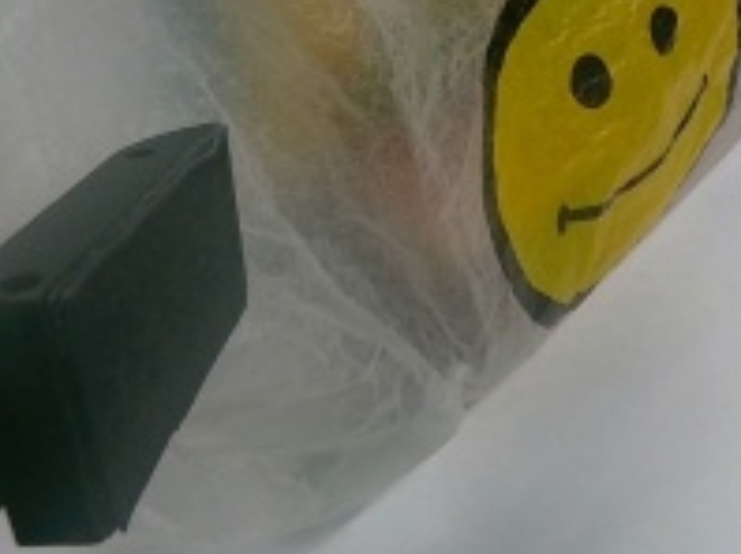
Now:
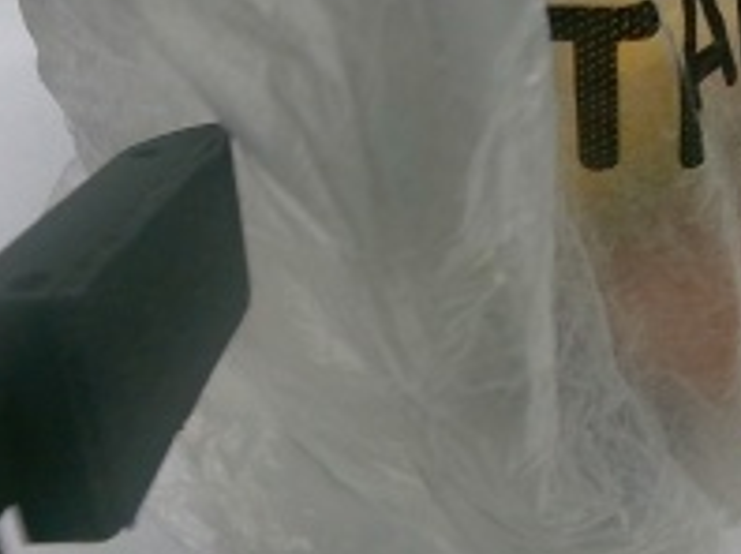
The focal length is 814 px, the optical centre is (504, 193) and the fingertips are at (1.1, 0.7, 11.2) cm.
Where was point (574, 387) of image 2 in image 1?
[255, 237]
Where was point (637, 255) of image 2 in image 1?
[279, 86]
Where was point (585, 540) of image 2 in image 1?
[292, 401]
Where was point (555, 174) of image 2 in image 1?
out of view
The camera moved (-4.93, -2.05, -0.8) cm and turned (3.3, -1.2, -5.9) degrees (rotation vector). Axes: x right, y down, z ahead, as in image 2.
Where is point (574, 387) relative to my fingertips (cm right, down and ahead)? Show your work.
In image 1: (255, 237)
Lens distortion: small
Without the rotation = (255, 237) rotated by (-3.3, 1.2, 5.9) degrees = (267, 259)
Parallax in x = 267 - 574 = -307 px
Pixels from centre = 267 - 504 = -237 px
Depth = (focal length × move right - pixels from centre × move ahead) / parallax = (814 × (-4.93) - (-237) × (-0.8)) / (-307) = (-4013.02 - 189.6) / (-307) = -4202.62 / (-307) = 13.7 cm
Right of the camera = (x - centre x) × depth / focal length = (574 - 504) × 13.7 / 814 = 1.2 cm
Down from the camera = (y - centre y) × depth / focal length = (387 - 193) × 13.7 / 814 = 3.3 cm
From the fingertips = (right, down, depth) - fingertips = (1.2, 3.3, 13.7) - (1.1, 0.7, 11.2) = (0.1, 2.6, 2.5) cm
Would the fingertips close on that exact spot? no
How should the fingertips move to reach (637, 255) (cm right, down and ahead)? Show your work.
In image 1: (279, 86)
Lens distortion: small
Without the rotation = (279, 86) rotated by (-3.3, 1.2, 5.9) degrees = (308, 112)
Parallax in x = 308 - 637 = -329 px
Pixels from centre = 308 - 504 = -196 px
Depth = (focal length × move right - pixels from centre × move ahead) / parallax = (814 × (-4.93) - (-196) × (-0.8)) / (-329) = (-4013.02 - 156.8) / (-329) = -4169.82 / (-329) = 12.7 cm
Right of the camera = (x - centre x) × depth / focal length = (637 - 504) × 12.7 / 814 = 2.1 cm
Down from the camera = (y - centre y) × depth / focal length = (255 - 193) × 12.7 / 814 = 1.0 cm
From the fingertips = (right, down, depth) - fingertips = (2.1, 1.0, 12.7) - (1.1, 0.7, 11.2) = (1.0, 0.3, 1.5) cm
Would the fingertips close on that exact spot? maybe
